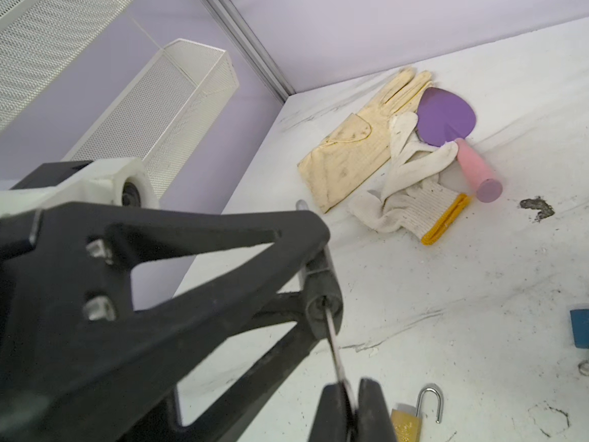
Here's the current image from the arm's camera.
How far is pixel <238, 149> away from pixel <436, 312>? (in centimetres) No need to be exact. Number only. 54
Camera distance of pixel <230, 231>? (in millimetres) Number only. 113
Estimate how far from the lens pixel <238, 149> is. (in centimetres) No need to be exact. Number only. 74
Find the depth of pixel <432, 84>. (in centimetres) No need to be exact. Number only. 46
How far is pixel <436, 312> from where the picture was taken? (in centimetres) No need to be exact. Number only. 31
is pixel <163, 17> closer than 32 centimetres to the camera No.
